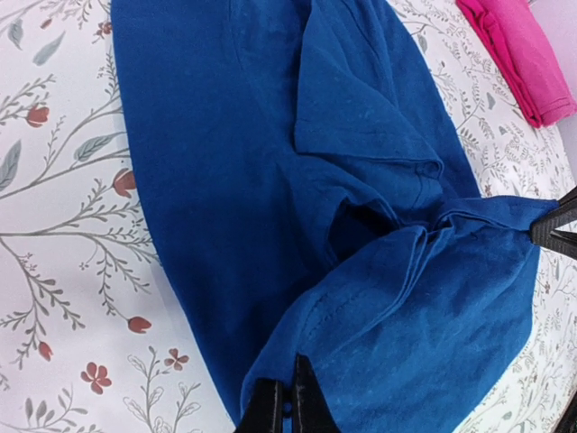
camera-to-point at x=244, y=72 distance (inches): 6.8
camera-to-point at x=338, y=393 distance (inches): 5.0
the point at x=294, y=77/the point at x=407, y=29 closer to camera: point at x=294, y=77
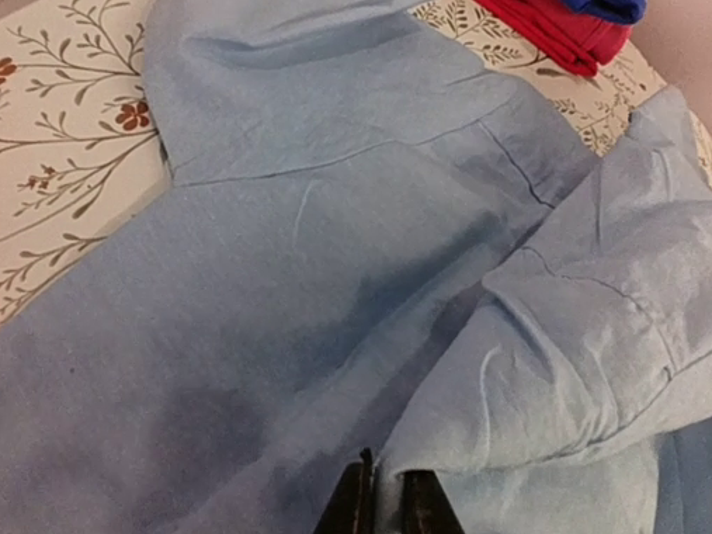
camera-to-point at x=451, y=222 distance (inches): 8.3
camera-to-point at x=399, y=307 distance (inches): 7.5
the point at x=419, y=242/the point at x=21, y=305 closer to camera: point at x=21, y=305
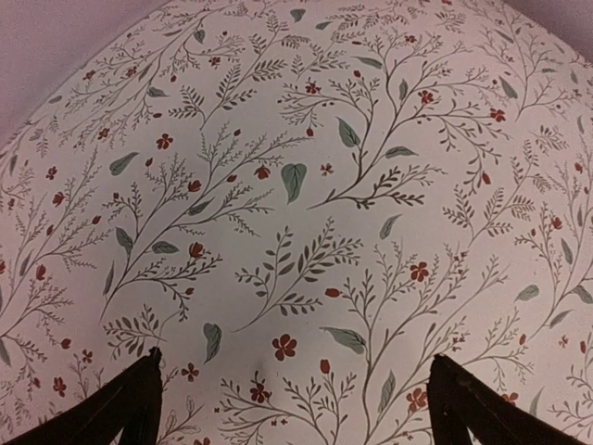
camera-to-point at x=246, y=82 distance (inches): 11.0
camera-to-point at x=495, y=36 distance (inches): 11.6
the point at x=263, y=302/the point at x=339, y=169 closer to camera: point at x=263, y=302
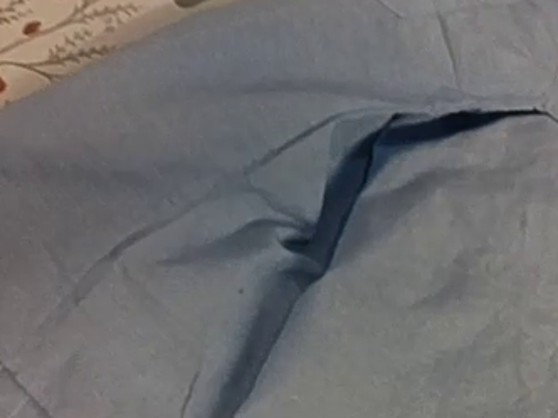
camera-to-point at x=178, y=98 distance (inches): 10.3
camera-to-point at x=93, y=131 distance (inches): 10.1
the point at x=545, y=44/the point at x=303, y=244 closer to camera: point at x=303, y=244
